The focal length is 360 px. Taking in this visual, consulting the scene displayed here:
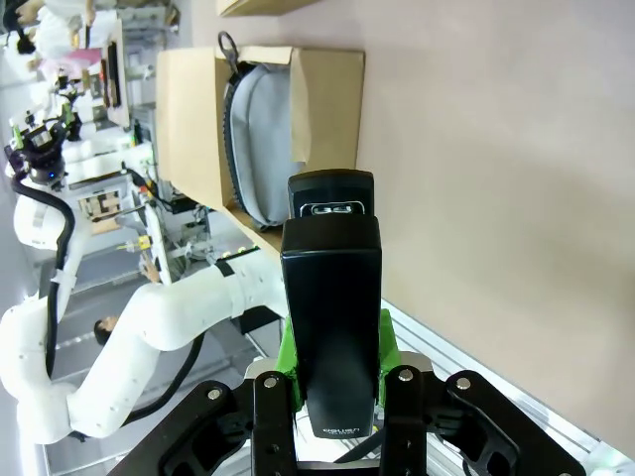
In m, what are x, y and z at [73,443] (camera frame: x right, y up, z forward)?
(-2.216, -1.801, 2.393)

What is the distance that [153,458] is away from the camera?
2.85 inches

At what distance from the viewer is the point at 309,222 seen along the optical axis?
10.8 cm

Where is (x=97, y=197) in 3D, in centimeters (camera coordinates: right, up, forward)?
(-165.5, 36.5, 236.5)

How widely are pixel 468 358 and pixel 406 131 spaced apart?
0.756ft

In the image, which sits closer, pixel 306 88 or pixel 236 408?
pixel 236 408

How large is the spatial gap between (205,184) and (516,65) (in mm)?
447

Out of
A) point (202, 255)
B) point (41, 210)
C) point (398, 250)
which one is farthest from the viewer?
point (202, 255)

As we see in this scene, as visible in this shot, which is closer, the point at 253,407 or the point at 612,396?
the point at 253,407

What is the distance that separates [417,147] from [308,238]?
25.0 cm

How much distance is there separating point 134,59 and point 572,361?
167.31 inches

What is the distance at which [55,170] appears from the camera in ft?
1.74

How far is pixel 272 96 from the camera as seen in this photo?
389 millimetres

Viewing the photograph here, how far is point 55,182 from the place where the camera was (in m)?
0.55

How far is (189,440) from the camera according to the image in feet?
0.27

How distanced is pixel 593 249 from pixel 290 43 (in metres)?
0.41

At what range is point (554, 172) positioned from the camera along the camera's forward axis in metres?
0.22

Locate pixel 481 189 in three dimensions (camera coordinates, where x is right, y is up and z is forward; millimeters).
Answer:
(135, 46, 274)

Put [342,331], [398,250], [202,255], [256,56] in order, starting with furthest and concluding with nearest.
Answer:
1. [202,255]
2. [398,250]
3. [256,56]
4. [342,331]

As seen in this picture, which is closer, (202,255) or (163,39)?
(202,255)

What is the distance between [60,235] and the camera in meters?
0.58

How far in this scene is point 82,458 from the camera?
2293 mm

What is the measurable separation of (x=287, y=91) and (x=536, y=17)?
282mm
